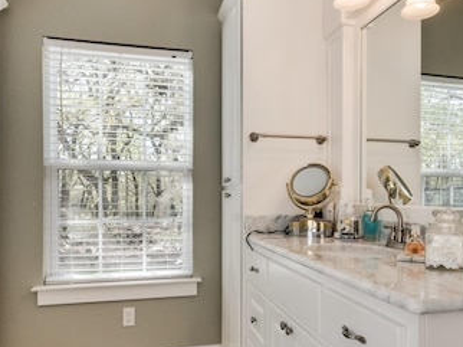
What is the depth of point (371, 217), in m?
1.86
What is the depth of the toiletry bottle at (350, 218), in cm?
196.1
